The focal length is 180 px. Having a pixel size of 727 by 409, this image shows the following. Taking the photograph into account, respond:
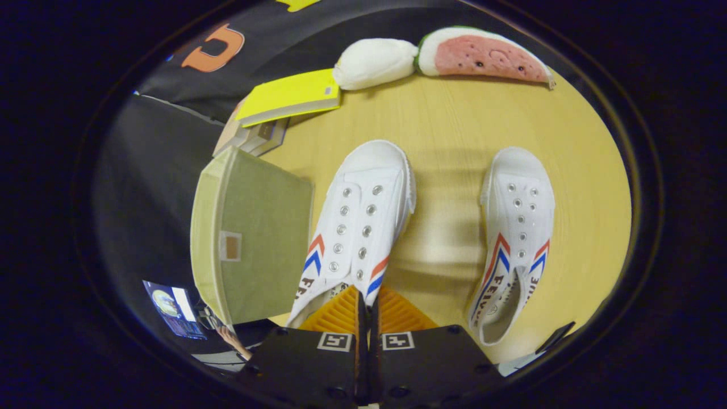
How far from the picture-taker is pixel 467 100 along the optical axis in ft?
0.735

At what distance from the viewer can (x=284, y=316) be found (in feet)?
0.916

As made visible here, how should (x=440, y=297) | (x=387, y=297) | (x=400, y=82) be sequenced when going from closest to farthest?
(x=387, y=297) → (x=440, y=297) → (x=400, y=82)

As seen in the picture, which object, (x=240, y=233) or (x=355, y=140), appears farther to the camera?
(x=355, y=140)

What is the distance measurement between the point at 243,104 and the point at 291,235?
0.422 metres

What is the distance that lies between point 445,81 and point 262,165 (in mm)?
370

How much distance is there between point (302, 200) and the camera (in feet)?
0.964

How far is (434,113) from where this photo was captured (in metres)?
0.247

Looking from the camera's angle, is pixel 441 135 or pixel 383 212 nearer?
pixel 383 212

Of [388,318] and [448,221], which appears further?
[448,221]

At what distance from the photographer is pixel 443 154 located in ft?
0.750

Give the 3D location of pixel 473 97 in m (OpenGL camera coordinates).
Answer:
(0.184, 0.223, -0.219)

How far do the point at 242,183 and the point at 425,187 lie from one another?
0.791ft

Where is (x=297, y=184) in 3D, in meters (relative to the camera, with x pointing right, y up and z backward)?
(-0.118, 0.047, -0.286)

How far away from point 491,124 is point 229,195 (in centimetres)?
38.3

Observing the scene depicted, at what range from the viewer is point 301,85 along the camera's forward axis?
12.43 inches

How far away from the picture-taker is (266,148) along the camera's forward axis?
0.404m

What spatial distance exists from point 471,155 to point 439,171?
0.179ft

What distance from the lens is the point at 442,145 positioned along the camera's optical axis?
0.232 metres

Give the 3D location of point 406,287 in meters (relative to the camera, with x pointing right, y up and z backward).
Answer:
(0.047, -0.113, -0.206)

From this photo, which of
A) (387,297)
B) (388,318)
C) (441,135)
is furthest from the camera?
(441,135)

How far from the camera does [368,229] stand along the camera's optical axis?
0.436ft

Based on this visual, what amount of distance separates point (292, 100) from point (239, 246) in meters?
0.351
